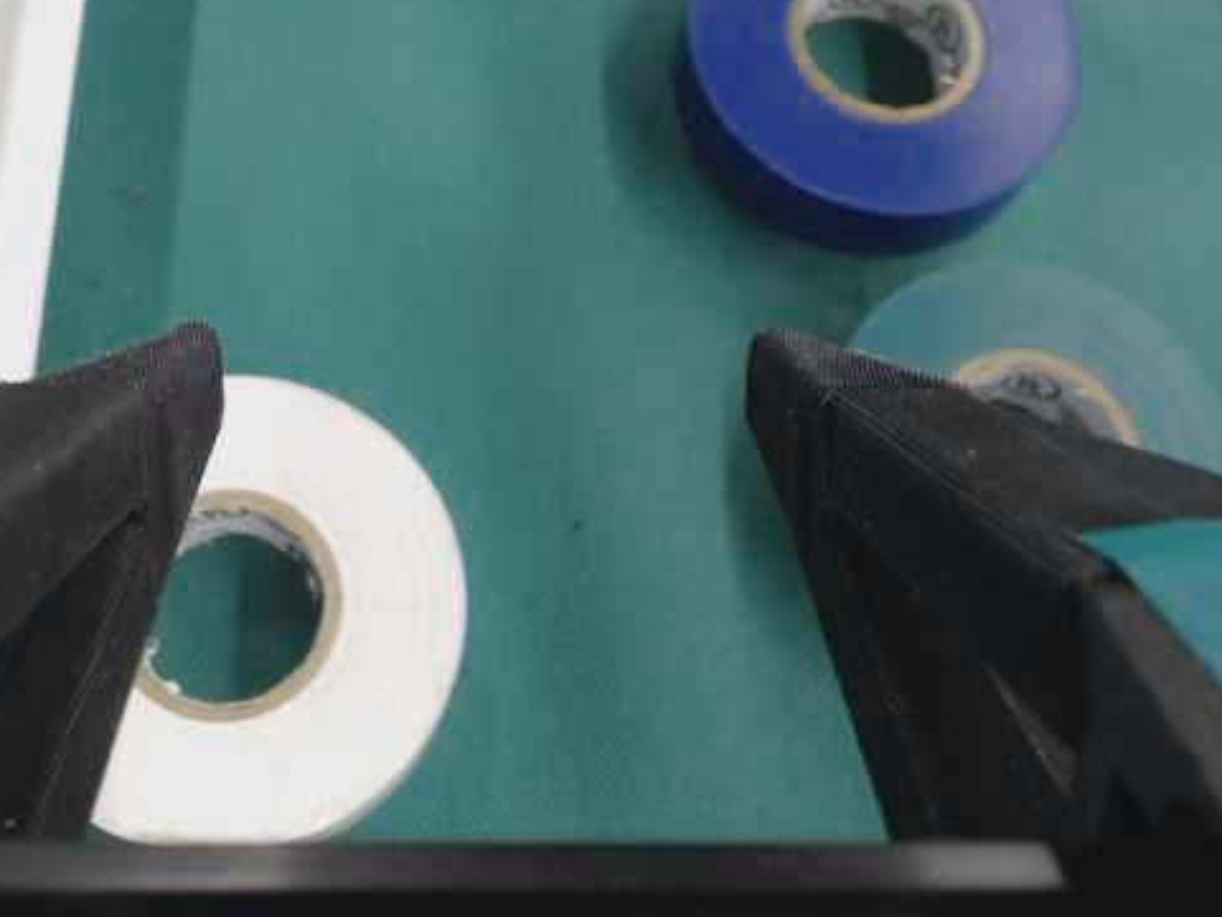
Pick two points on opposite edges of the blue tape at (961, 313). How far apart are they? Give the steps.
True size: about 5.7 cm
Edge pixels: (904, 290), (1218, 398)
Size in the image = sqrt((1218 - 904)^2 + (398 - 290)^2) = 332 px
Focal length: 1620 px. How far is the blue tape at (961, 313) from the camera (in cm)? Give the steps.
Distance = focal length * true size / size in the image = 1620 * 5.7 / 332 = 27.8 cm
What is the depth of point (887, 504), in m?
0.125
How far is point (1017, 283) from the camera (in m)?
0.286
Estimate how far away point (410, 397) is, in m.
0.288
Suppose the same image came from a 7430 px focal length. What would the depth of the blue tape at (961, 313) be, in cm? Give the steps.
Distance = focal length * true size / size in the image = 7430 * 5.7 / 332 = 127.6 cm
